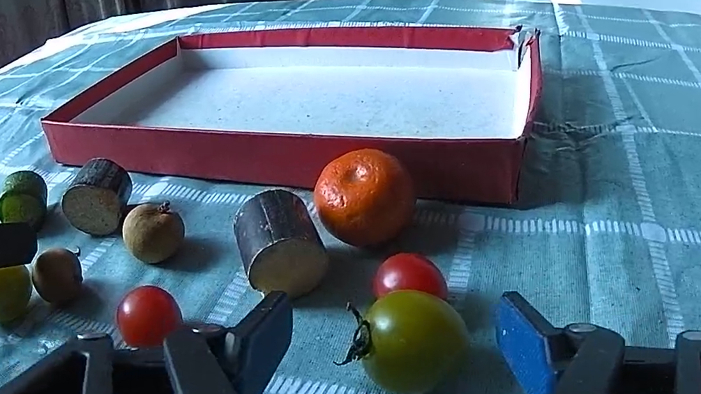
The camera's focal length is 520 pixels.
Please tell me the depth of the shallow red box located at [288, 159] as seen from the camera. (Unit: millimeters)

The camera is 261 millimeters from the shallow red box located at [288, 159].

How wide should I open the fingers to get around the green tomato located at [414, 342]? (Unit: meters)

Looks like 0.035 meters.

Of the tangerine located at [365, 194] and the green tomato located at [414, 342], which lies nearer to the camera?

The green tomato is the nearer one.

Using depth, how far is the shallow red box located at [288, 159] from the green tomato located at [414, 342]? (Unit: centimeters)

About 13.8 centimeters.

